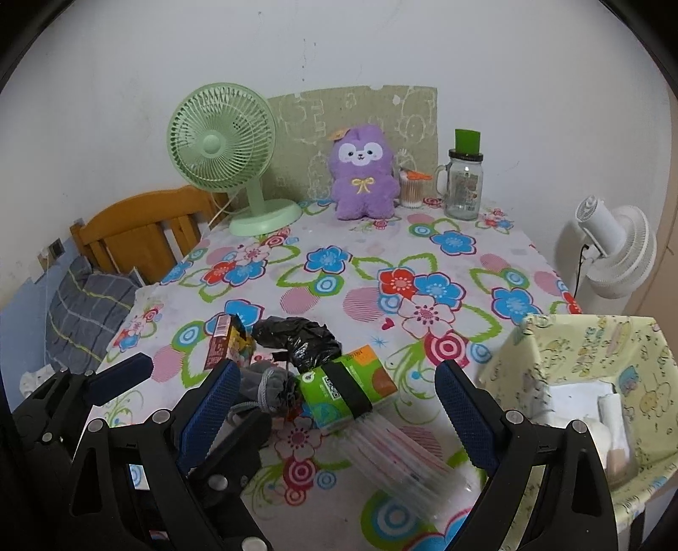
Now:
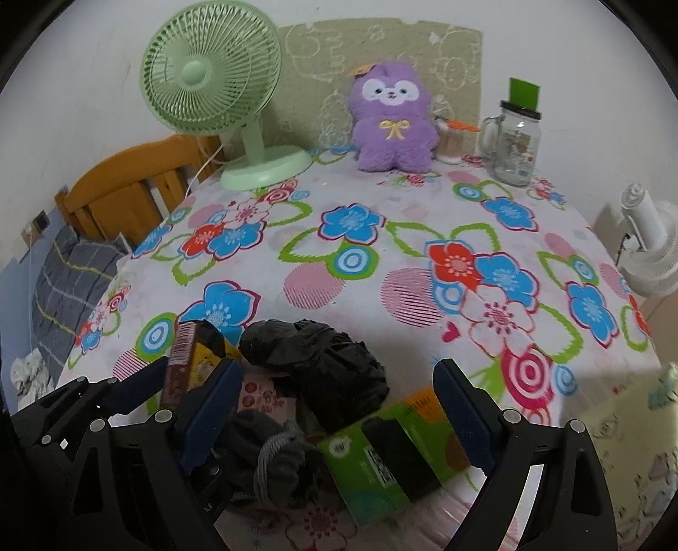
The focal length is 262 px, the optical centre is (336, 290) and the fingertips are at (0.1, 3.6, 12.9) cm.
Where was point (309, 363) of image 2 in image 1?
[293, 332]
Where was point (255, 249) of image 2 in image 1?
[260, 279]
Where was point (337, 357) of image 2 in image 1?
[309, 332]
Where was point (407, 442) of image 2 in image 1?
[348, 375]
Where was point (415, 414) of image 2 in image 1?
[352, 359]
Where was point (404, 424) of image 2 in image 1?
[346, 365]
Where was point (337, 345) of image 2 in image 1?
[310, 326]
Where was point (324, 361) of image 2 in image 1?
[302, 333]
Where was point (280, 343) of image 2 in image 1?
[277, 324]
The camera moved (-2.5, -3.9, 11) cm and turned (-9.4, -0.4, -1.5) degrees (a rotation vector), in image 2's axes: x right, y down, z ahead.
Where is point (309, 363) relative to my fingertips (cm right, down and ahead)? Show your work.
Same point in image 1: (293, 332)
Lens distortion: small
With the camera's turn undone = (293, 332) rotated by (9.4, 0.4, 1.5) degrees = (295, 288)
Parallax in y = 288 - 363 = -75 px
Pixels from centre = 288 - 290 = -2 px
Depth = (focal length · move down - pixels from centre · move ahead) / parallax = (262 · (-3.9) - (-2) · 11) / (-75) = (-1021.8 - (-22)) / (-75) = -999.8 / (-75) = 13.3 cm
Right of the camera = (x - centre x) · depth / focal length = (309 - 336) · 13.3 / 262 = -1.4 cm
Down from the camera = (y - centre y) · depth / focal length = (363 - 290) · 13.3 / 262 = 3.7 cm
From the fingertips = (right, down, depth) - fingertips = (-1.4, 3.7, 13.3) - (0.1, 3.6, 12.9) = (-1.5, 0.1, 0.4) cm
Between the fingers? yes
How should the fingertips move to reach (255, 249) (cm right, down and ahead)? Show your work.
Same point in image 1: (260, 279)
Lens distortion: too large to triangulate
Depth ≈ 26.8 cm
Right of the camera ≈ -8.7 cm
Down from the camera ≈ -4.4 cm
From the fingertips = (right, down, depth) - fingertips = (-8.7, -4.4, 26.8) - (0.1, 3.6, 12.9) = (-8.8, -8.0, 13.9) cm
Between the fingers? no
